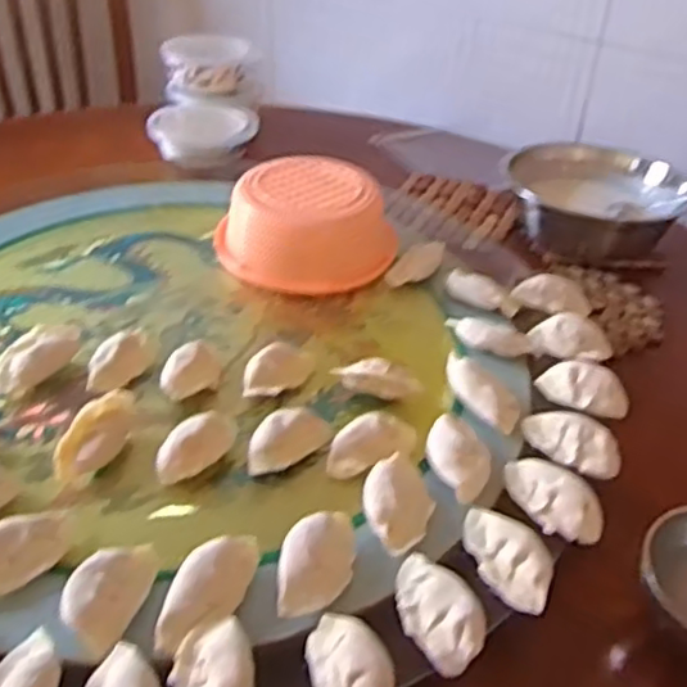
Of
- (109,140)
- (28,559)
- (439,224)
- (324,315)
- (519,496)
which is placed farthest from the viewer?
(109,140)

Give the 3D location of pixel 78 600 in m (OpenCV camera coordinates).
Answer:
(-0.145, 0.141, 0.443)

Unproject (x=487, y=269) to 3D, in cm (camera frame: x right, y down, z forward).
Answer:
(15.8, -8.2, 88.4)

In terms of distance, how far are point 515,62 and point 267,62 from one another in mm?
476

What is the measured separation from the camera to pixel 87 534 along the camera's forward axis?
1.644 feet

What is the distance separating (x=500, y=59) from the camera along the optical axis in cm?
130.7

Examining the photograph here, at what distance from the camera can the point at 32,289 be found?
707mm

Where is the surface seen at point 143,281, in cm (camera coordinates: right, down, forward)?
(-18.1, -5.6, 73.1)

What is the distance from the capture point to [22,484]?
522mm

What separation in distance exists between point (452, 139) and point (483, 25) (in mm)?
310

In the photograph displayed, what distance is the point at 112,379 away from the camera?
0.61 m

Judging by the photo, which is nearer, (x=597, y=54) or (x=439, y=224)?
(x=439, y=224)

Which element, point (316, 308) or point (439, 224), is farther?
point (439, 224)

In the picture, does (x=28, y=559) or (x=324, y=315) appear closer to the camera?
(x=28, y=559)

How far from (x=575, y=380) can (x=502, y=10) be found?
0.86 meters

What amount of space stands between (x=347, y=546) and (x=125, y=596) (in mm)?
132

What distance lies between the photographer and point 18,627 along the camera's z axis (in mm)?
457

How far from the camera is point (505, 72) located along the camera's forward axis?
4.301 ft

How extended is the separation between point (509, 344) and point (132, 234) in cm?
37.9

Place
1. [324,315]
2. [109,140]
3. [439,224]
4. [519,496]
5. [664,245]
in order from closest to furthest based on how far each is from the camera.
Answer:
1. [519,496]
2. [324,315]
3. [439,224]
4. [109,140]
5. [664,245]

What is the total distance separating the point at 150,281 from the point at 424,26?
2.727ft

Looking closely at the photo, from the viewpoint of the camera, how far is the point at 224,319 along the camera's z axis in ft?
2.25

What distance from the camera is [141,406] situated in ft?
1.94
